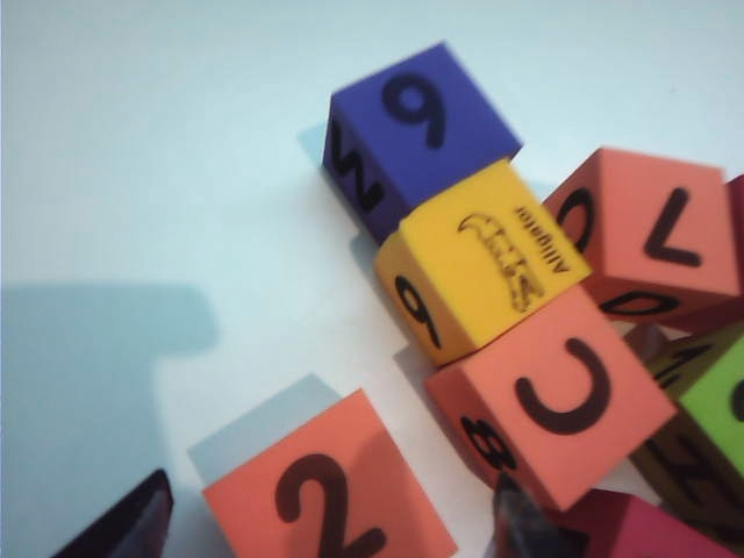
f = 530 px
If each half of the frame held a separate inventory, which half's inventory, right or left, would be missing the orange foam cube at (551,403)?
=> left
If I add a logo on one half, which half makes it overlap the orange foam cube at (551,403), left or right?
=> right
